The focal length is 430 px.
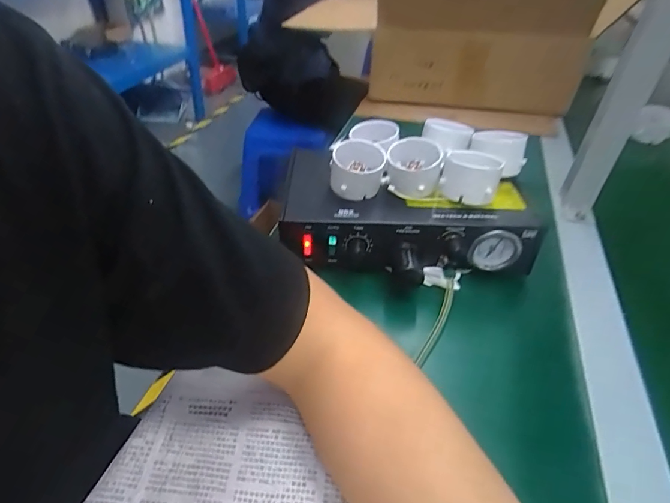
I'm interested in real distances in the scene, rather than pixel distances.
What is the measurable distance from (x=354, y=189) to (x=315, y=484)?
25.0cm

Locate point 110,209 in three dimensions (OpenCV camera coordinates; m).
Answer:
(-0.109, -0.020, 0.200)

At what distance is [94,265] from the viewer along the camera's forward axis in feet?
0.66

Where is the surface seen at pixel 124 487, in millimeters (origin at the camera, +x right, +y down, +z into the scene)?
(-133, 148, 260)

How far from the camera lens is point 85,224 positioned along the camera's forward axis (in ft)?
0.63

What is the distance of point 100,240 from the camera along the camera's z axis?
0.20 m

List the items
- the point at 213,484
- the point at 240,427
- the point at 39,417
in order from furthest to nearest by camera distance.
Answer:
the point at 240,427
the point at 213,484
the point at 39,417

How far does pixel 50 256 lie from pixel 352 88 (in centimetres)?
146.0

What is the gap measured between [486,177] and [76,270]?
1.072 ft

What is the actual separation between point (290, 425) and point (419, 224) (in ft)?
0.68

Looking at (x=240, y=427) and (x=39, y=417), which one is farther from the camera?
(x=240, y=427)

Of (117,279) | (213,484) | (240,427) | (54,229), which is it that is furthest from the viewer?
(240,427)

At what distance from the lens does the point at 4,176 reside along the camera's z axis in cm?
16.9

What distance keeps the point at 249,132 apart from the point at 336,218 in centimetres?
112.6

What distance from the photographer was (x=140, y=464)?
0.27 meters

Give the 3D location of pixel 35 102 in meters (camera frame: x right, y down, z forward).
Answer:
(-0.131, -0.065, 0.176)

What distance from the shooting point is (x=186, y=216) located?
22.2cm

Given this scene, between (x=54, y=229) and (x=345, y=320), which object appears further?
(x=345, y=320)

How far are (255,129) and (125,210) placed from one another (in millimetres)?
1291

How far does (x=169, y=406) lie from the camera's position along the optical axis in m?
0.30

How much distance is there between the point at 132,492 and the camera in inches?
10.16

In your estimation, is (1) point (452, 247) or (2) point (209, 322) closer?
(2) point (209, 322)

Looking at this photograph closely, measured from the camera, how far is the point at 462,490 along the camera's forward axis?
0.22 metres
